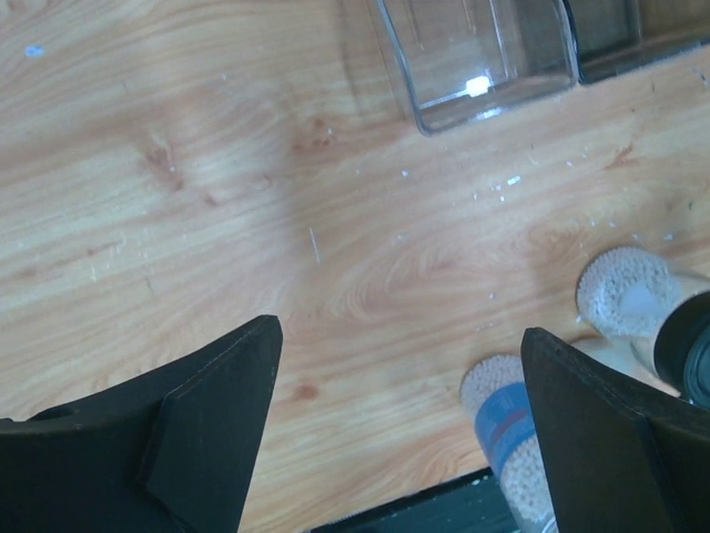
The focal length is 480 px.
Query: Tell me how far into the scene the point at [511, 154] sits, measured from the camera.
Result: 29.3 cm.
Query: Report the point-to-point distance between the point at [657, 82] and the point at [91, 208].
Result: 35.0 cm.
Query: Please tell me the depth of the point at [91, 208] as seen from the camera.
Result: 28.8 cm.
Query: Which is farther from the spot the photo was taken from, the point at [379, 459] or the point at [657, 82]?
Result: The point at [379, 459].
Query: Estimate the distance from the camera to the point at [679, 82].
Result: 28.5 cm.
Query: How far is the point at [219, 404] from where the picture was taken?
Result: 10.4 cm.
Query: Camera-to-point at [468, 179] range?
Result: 29.6 cm.
